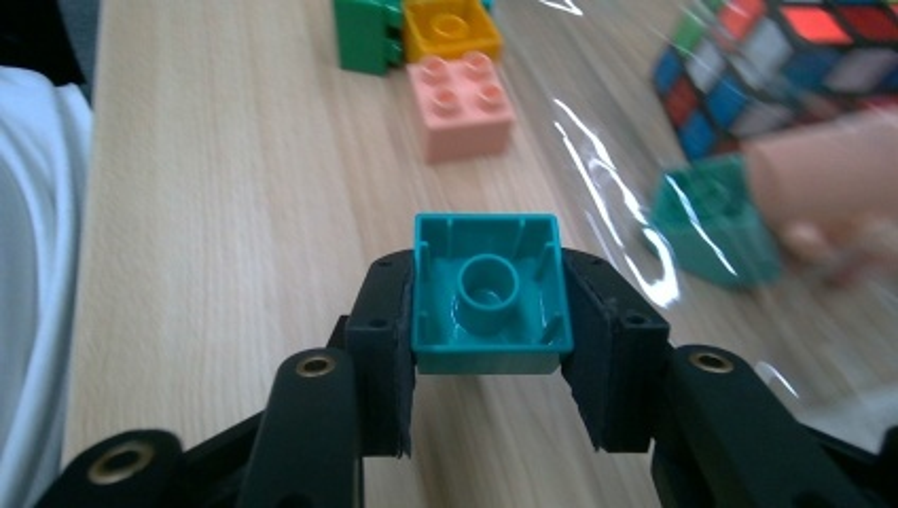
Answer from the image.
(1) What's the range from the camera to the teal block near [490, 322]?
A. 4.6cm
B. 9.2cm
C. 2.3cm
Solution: B
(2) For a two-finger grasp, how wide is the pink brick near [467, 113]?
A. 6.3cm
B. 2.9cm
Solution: B
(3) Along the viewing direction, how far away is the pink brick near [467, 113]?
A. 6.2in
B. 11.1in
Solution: A
